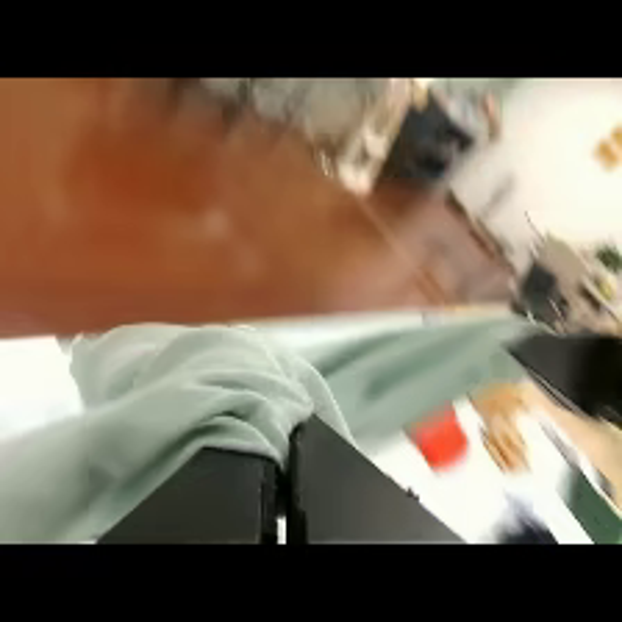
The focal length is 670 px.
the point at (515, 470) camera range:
1.59 m
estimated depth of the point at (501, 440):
1.59 m
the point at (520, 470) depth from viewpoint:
1.63 m
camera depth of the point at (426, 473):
1.35 m
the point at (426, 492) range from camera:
1.30 m
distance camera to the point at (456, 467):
1.45 m
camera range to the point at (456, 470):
1.44 m
